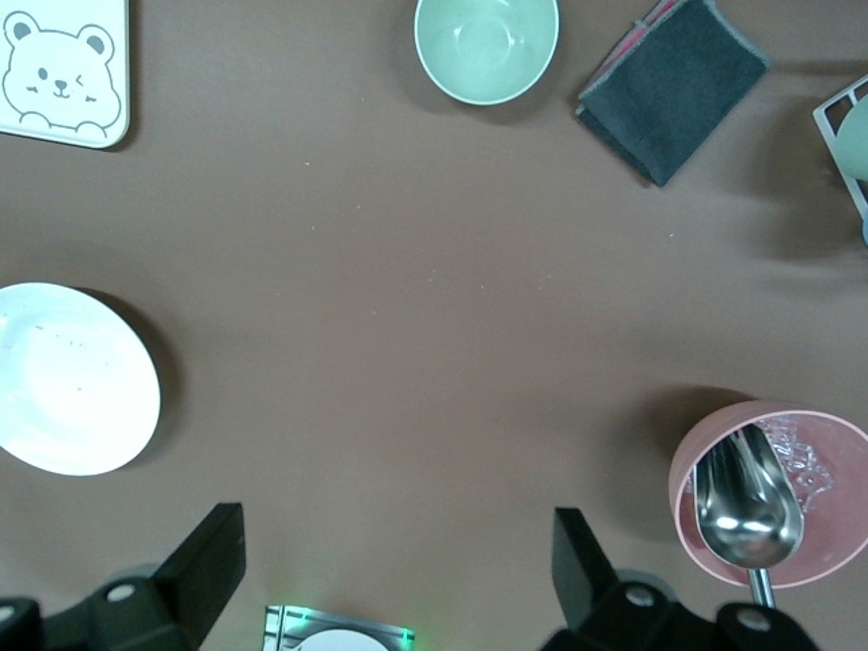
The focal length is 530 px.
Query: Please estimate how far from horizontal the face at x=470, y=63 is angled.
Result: 12°
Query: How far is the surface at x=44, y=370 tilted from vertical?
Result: 90°
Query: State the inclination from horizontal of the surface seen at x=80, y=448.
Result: 25°
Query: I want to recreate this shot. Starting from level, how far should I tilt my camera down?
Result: 74°
